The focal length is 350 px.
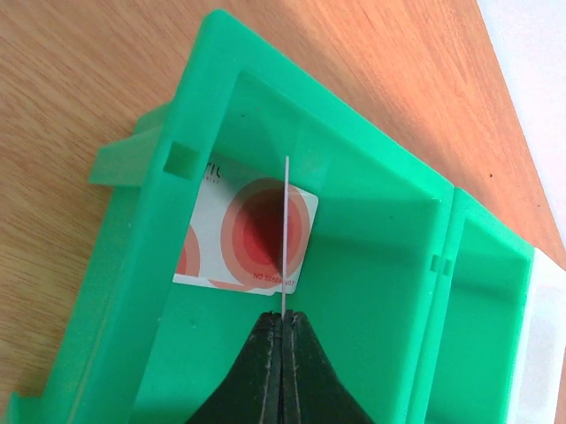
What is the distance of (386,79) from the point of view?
23.9 cm

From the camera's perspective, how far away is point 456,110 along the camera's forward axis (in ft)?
0.997

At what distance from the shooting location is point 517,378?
21.2 cm

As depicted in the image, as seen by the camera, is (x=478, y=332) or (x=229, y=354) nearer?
(x=229, y=354)

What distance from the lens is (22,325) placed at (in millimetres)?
120

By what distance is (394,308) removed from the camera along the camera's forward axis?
0.142 meters

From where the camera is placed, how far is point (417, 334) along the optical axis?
0.444ft

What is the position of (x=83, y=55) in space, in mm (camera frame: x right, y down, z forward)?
(-72, -57, 126)

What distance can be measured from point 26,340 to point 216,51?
120 mm

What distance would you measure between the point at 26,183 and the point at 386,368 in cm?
14.9

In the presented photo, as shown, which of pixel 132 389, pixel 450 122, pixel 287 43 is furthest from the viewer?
pixel 450 122

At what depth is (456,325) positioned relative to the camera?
0.234 meters

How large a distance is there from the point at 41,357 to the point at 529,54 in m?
0.443

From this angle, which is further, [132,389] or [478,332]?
[478,332]

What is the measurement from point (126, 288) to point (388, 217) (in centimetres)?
11.8

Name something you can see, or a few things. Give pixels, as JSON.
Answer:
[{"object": "thin credit card", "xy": [291, 231]}]

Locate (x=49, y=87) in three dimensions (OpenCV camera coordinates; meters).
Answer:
(-0.081, -0.043, 0.121)

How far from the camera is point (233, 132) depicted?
121mm
